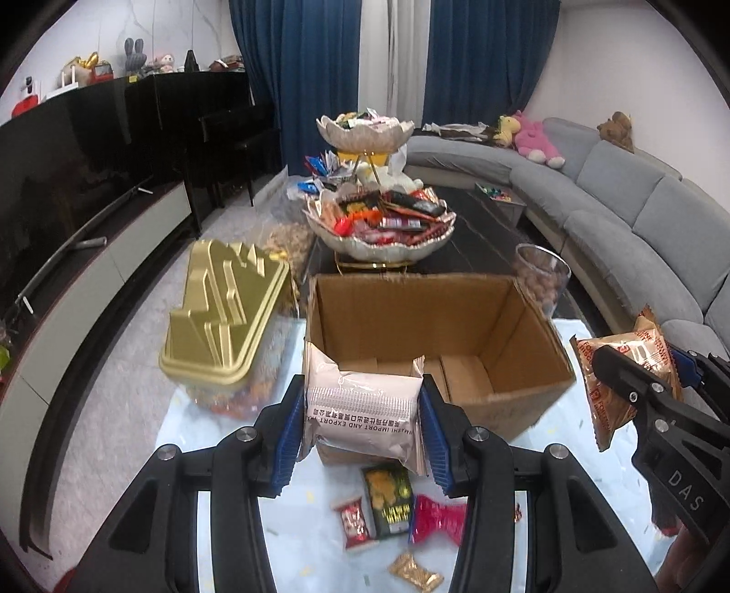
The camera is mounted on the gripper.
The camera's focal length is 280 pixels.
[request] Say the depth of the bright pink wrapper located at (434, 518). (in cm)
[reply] That's 21.2 cm.
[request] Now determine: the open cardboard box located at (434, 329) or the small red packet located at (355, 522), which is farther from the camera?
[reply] The open cardboard box is the farther one.
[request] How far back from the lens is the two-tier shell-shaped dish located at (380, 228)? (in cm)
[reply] 45.8 cm, roughly.
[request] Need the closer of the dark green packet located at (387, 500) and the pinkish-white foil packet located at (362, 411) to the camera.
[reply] That's the pinkish-white foil packet.
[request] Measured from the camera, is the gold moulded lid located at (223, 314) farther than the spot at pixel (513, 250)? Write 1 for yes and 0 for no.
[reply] 0
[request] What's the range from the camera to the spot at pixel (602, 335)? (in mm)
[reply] Somewhere near 913 mm.
